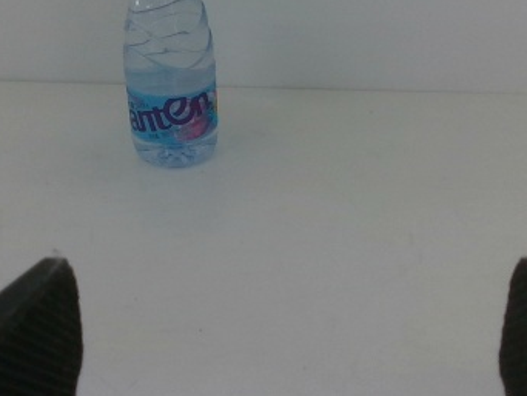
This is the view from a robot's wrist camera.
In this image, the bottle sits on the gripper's left.
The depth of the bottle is 48 cm.
